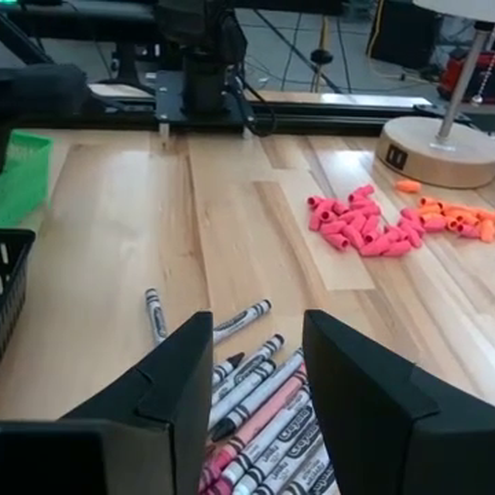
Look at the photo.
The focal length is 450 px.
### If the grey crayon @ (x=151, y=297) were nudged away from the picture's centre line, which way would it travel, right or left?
left

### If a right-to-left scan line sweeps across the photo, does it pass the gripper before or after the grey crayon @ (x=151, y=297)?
before

